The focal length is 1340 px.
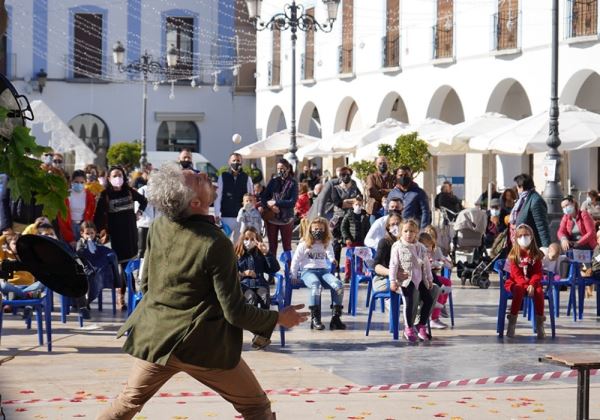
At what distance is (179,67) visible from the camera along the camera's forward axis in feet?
162

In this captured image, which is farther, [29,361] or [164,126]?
[164,126]

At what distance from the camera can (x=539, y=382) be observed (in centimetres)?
996

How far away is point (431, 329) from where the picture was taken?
13562 millimetres

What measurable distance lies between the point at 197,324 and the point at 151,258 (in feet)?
1.55

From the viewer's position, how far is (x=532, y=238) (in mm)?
13133

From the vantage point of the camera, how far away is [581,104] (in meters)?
29.5

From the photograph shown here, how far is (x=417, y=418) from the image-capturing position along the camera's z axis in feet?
27.2

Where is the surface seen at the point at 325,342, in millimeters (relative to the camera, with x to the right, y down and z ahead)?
(236, 1229, 12391)

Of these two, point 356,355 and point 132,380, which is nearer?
point 132,380

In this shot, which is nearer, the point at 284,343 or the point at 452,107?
the point at 284,343

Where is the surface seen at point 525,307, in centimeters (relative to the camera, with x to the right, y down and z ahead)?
(245, 106, 1451)

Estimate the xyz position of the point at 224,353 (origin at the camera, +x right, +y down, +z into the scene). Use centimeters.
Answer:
(-34, 65, 610)

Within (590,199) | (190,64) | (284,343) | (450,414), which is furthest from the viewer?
(190,64)

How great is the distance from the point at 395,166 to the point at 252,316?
20289 mm

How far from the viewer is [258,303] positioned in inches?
480

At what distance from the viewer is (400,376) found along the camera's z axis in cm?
1033

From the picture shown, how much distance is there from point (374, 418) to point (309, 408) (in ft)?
1.69

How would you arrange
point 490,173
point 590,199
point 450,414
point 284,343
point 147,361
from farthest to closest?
point 490,173 → point 590,199 → point 284,343 → point 450,414 → point 147,361

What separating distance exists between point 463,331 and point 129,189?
170 inches

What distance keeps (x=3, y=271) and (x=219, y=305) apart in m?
0.99

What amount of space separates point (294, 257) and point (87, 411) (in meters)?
5.41

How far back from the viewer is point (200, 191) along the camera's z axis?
624cm
